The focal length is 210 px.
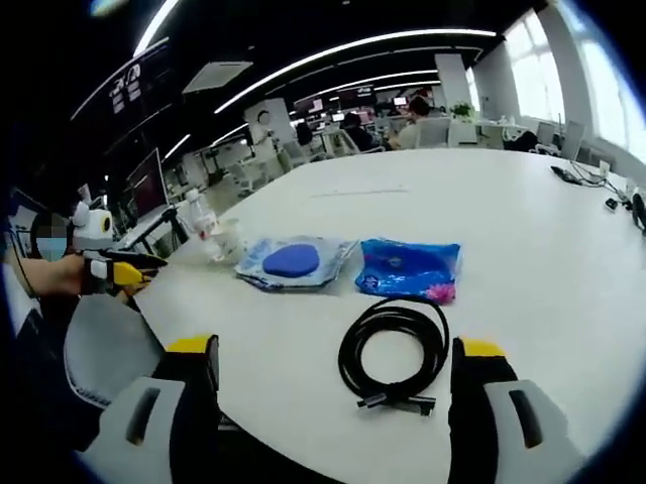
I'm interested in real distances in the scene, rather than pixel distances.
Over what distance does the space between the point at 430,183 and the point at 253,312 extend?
0.531 m

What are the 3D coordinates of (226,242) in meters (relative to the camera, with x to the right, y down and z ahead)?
(-0.211, -0.007, 0.388)

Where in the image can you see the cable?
(394, 355)

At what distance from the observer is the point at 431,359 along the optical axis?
0.525 feet

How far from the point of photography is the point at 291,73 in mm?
3820

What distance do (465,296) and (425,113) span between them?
6.909 ft

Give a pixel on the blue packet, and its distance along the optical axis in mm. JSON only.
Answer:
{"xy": [410, 269], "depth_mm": 261}

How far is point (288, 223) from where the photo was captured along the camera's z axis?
0.532 m

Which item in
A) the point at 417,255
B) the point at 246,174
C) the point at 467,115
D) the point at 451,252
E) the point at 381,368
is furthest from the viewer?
the point at 246,174

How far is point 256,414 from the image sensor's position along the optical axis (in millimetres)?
154

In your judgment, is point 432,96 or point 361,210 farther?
point 432,96

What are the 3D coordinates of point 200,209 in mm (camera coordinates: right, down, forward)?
(-291, -81, 400)

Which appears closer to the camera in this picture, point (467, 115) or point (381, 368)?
point (381, 368)

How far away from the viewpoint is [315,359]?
0.204 metres

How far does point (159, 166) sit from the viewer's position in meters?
0.558

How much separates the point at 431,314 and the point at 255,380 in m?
0.210

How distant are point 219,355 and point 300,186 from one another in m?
0.717

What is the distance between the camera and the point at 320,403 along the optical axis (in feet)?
0.520

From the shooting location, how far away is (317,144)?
3040 mm
